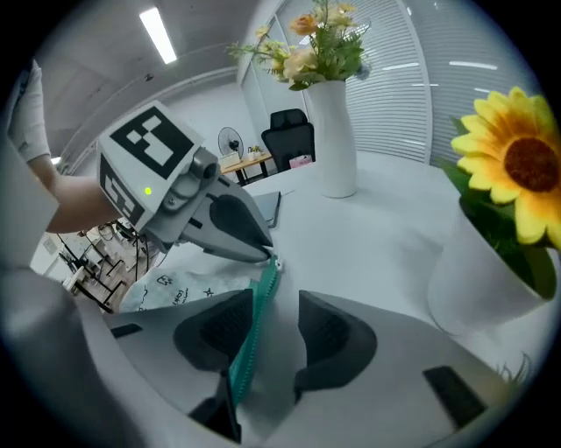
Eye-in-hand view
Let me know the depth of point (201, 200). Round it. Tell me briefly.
Roughly 5 inches from the viewpoint.
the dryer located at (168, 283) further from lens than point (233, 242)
I don't see the dryer anywhere in the frame.
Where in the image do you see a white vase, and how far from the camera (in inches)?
(337, 140), 8 inches
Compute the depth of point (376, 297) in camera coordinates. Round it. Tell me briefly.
About 4 inches from the camera.
